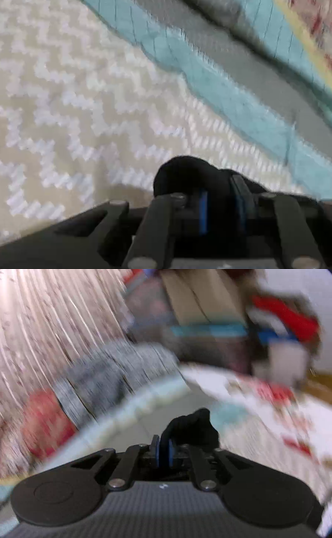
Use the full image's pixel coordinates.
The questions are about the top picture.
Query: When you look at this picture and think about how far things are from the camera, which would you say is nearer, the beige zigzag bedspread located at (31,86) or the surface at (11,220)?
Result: the surface at (11,220)
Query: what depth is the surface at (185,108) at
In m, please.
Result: 0.295 metres
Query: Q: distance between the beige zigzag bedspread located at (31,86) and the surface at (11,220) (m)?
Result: 0.118 metres
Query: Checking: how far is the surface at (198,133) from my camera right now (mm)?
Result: 282 millimetres
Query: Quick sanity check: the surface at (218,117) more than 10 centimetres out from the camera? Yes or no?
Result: yes
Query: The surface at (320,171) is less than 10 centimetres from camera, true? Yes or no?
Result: no
